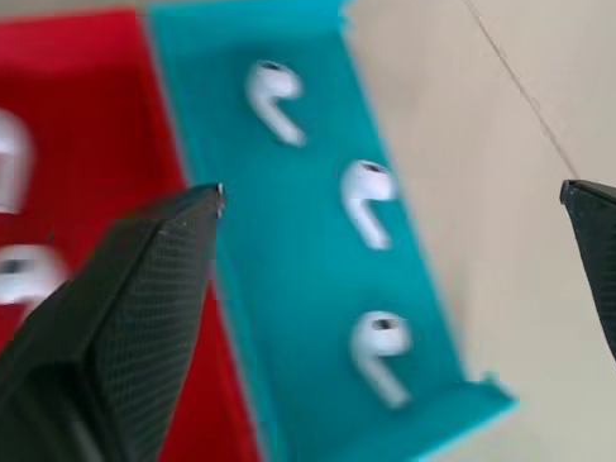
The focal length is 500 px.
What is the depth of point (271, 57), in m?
0.22
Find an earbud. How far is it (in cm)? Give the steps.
Position in the image: (382, 332)
Endpoints: (381, 312), (381, 398)
Size in pixels = 398 - 312 = 86 px
Actual size ≈ 3.1 cm
Distance from the camera = focal length × actual size / size in pixels = 500 × 3.1 / 86 = 18.0 cm
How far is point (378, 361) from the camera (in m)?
0.19
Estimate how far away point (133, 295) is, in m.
0.06
